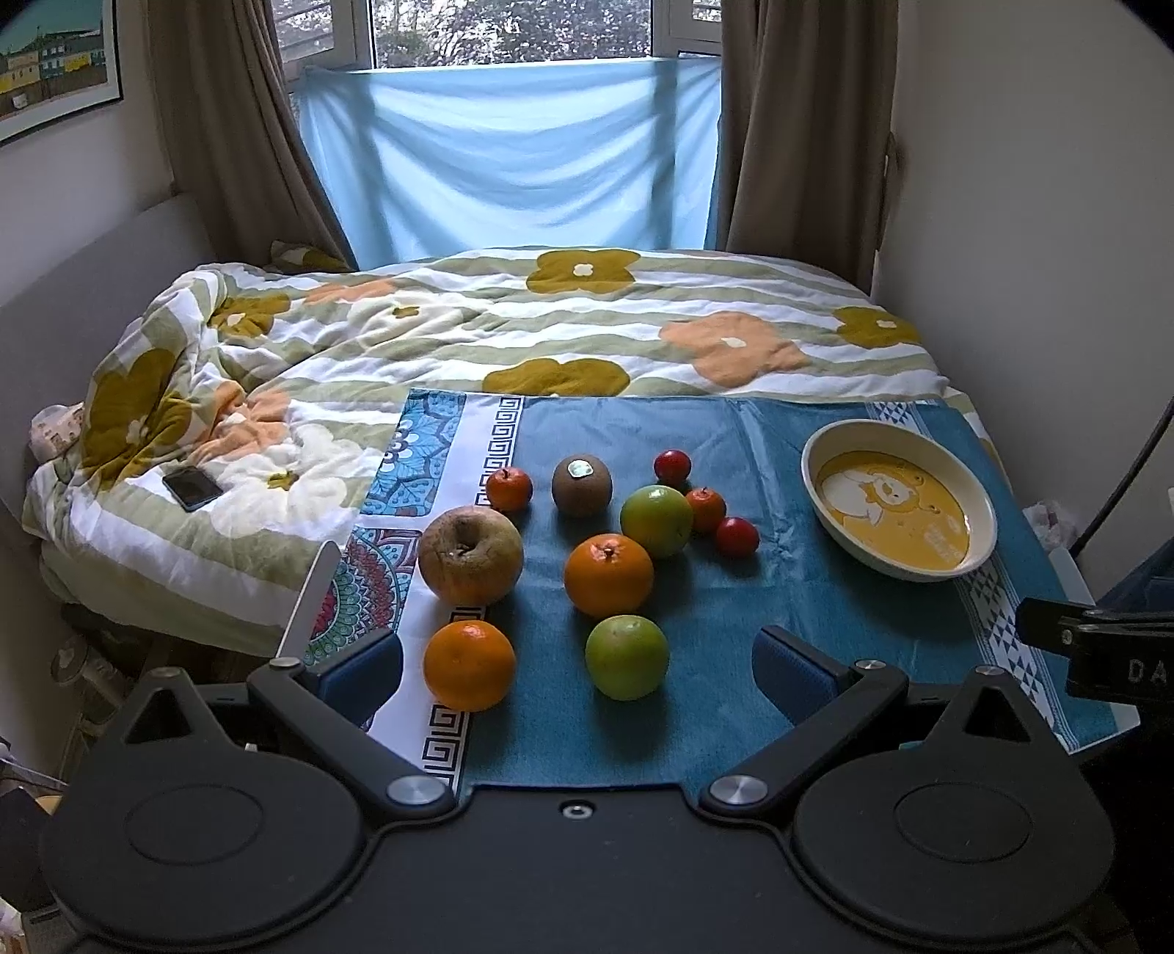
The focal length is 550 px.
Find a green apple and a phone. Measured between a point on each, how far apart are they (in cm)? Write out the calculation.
Green apple: pixel (625, 654), depth ≈ 31.9 cm
Phone: pixel (189, 485), depth ≈ 78.0 cm
Offset in the image plane ≈ 71.5 cm
Depth offset = 78.0 - 31.9 = 46.1 cm
Total distance = √(offset in the image plane² + depth offset²) = √(71.5² + 46.1²) = 85.1 cm
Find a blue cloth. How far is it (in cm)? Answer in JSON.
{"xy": [438, 160], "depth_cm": 142.4}
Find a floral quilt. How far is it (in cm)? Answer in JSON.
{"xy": [275, 379], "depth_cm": 101.3}
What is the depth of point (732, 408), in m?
0.565
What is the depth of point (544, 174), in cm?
148.0
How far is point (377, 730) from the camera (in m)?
0.318
